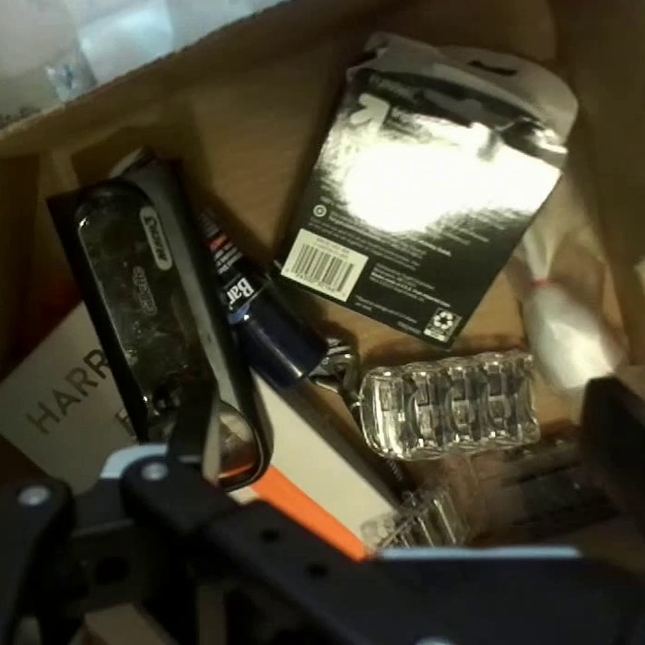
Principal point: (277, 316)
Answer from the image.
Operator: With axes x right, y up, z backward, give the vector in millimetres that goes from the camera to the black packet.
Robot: (57, 49, -285)
